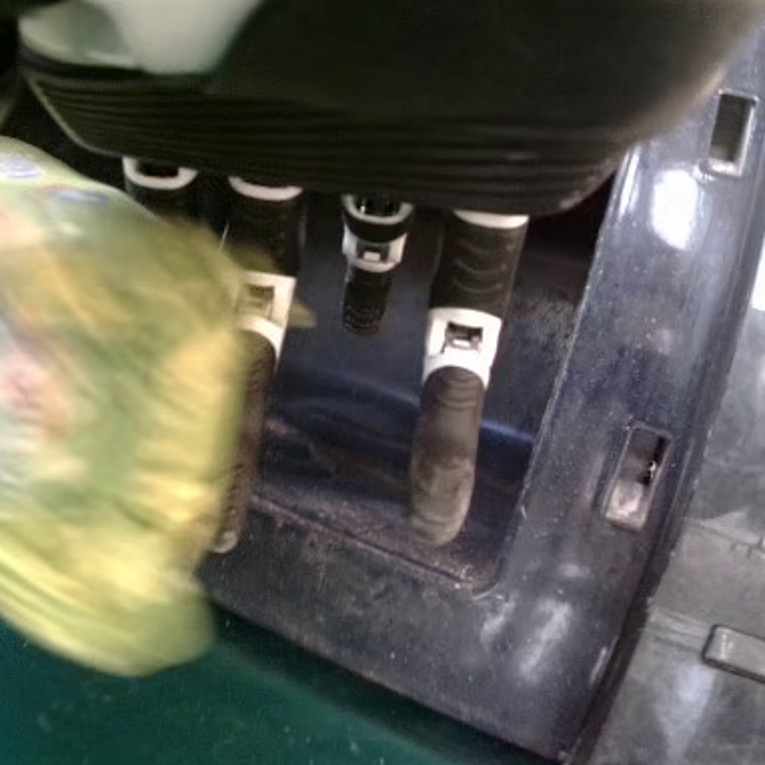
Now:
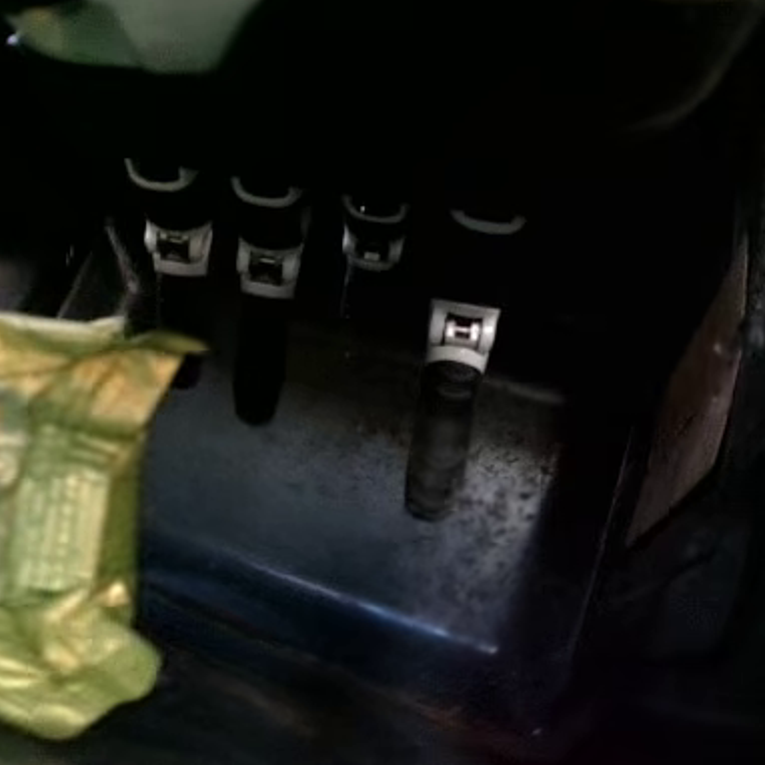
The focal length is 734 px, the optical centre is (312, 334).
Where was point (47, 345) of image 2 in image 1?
moved
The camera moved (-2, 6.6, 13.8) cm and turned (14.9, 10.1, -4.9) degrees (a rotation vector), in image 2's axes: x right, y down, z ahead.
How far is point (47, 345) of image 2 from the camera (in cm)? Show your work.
In image 1: it moved, so can't triangulate
Depth ≈ 9.2 cm
